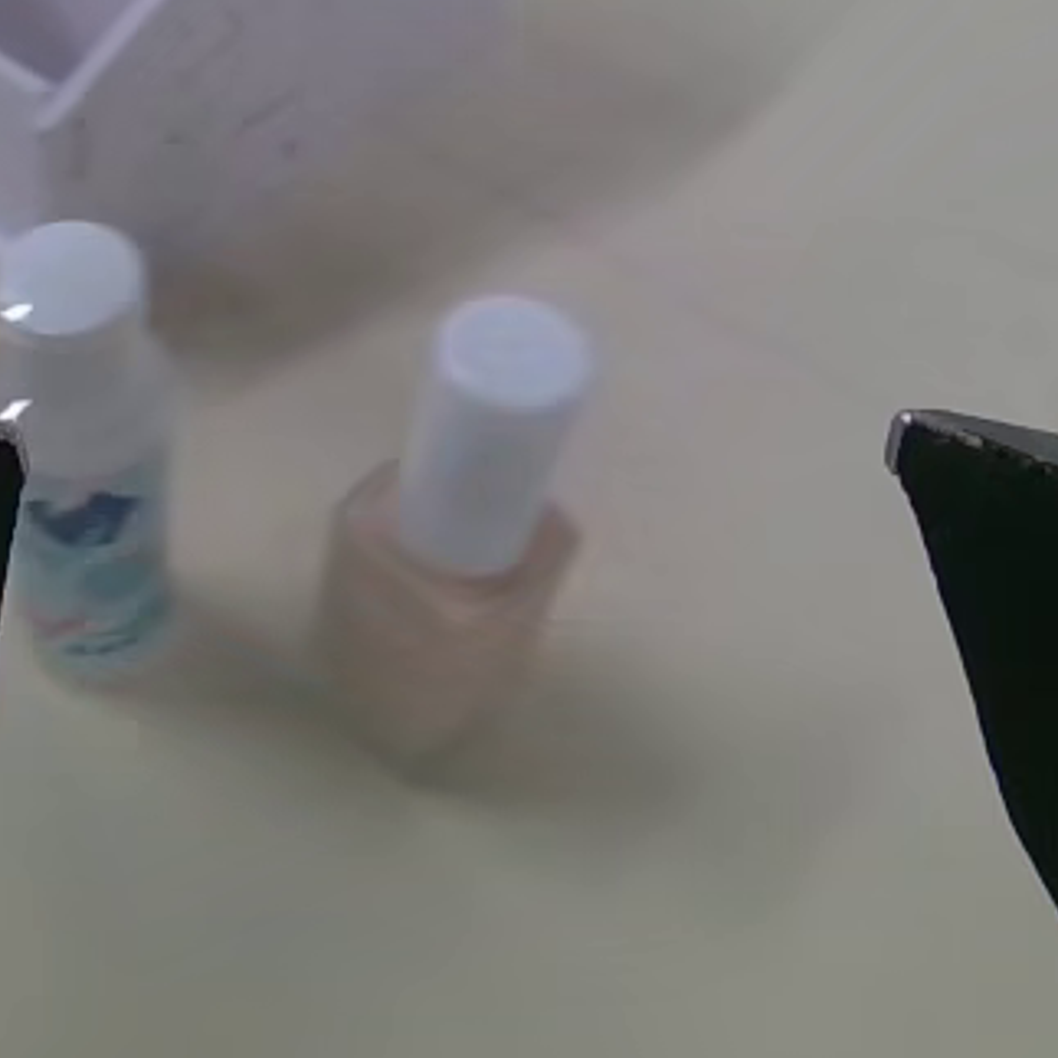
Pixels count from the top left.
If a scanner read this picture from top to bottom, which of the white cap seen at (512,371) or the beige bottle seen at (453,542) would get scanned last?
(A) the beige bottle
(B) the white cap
(A) the beige bottle

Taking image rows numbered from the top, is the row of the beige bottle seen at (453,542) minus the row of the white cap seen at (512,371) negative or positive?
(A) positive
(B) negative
(A) positive

